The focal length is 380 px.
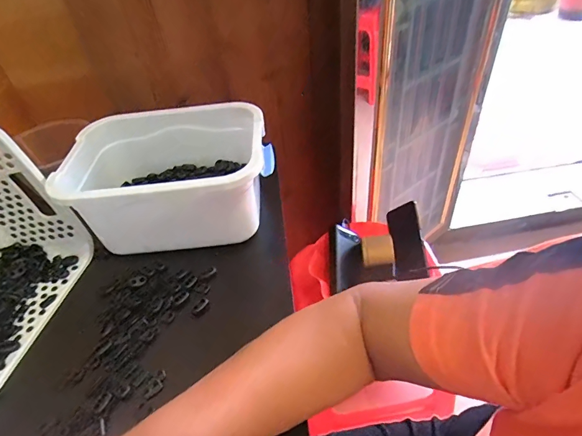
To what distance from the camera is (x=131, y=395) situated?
1.195 feet

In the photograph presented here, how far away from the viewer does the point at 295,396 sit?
282 millimetres

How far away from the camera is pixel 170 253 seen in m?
0.495

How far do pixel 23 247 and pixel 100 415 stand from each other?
281 mm

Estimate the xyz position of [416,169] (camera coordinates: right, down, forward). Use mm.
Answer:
(315, -121, 962)

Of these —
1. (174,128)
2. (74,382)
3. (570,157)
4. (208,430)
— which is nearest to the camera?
(208,430)

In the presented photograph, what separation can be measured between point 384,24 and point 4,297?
727mm

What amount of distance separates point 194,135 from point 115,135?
0.105 metres

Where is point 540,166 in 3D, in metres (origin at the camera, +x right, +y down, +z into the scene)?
(1.028, -0.212, 1.577)

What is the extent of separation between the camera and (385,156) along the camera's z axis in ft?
2.753

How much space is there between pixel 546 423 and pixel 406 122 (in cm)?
74.7

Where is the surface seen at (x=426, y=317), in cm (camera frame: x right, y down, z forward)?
(9.6, 7.1, 27.2)

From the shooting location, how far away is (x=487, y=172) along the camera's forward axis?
154.4 centimetres

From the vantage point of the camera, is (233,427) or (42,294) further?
(42,294)

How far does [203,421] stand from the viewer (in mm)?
252

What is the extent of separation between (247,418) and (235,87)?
64.7 centimetres

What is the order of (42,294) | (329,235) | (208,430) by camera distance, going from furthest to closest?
(329,235) → (42,294) → (208,430)

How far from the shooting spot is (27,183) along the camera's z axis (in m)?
0.448

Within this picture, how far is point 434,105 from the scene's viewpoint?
2.836ft

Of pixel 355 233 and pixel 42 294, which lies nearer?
pixel 42 294

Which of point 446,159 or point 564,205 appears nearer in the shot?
point 446,159

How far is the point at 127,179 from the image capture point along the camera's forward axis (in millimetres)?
585

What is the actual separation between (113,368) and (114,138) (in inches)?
12.01
